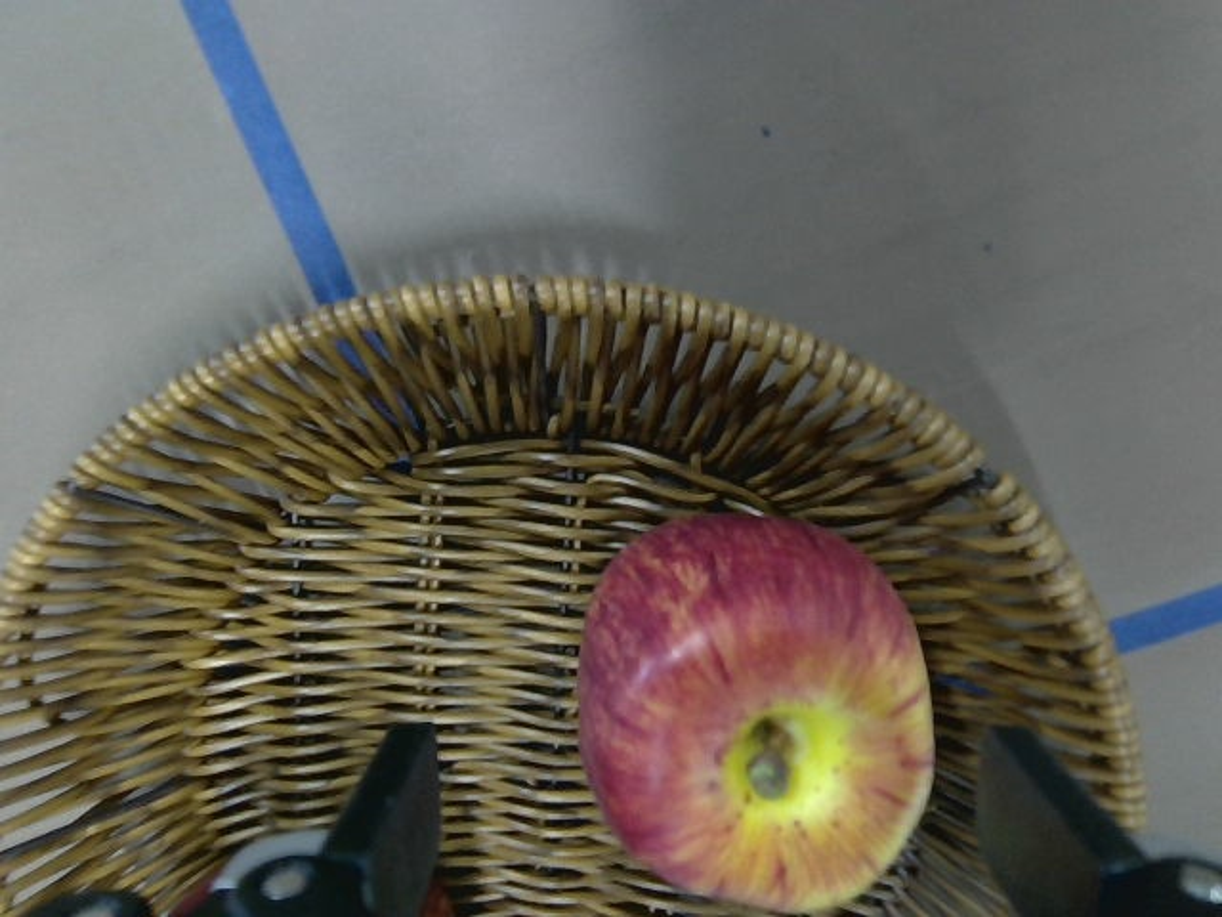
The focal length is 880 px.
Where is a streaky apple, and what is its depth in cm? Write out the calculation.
Location: (757, 711)
Edge pixels: (579, 713), (930, 713)
Apparent size = 930 − 579 = 351 px
Physical size ≈ 5.9 cm
Depth = focal length × physical size ÷ apparent size = 880 × 5.9 ÷ 351 = 14.8 cm
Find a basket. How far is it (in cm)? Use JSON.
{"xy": [350, 533], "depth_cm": 19.7}
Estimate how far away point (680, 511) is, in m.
0.196
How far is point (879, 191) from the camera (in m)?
0.189
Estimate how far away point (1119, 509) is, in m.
0.205
